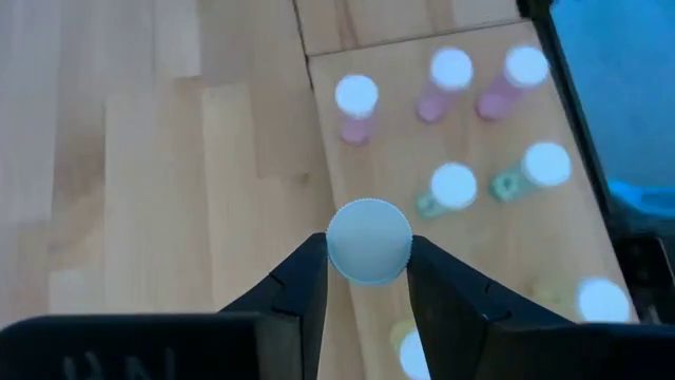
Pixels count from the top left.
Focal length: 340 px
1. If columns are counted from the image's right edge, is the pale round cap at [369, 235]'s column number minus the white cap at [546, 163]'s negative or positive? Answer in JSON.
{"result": "positive"}
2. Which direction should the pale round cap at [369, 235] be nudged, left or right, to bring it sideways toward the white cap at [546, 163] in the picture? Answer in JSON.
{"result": "right"}
